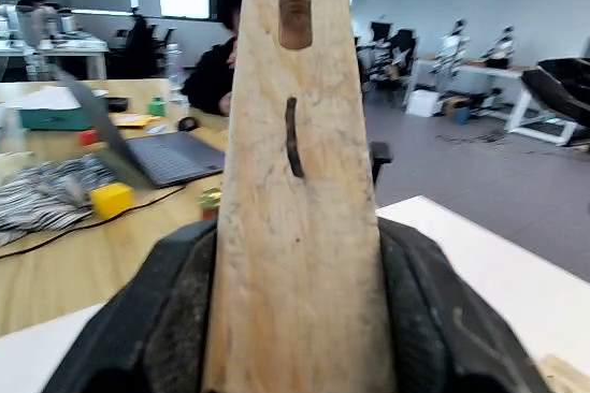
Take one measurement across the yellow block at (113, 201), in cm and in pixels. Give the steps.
Actual size ≈ 6.0 cm
Opposite edges: (108, 185), (118, 214)
Size in pixels = √((118 − 108)² + (214 − 185)²) = 31 px
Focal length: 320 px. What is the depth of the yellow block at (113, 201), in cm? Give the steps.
Depth = focal length × actual size / size in pixels = 320 × 6.0 / 31 = 61.9 cm
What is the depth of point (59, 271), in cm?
48.2
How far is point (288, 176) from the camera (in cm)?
8.4
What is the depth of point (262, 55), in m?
0.097
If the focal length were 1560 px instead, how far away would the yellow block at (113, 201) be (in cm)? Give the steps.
Depth = focal length × actual size / size in pixels = 1560 × 6.0 / 31 = 301.9 cm
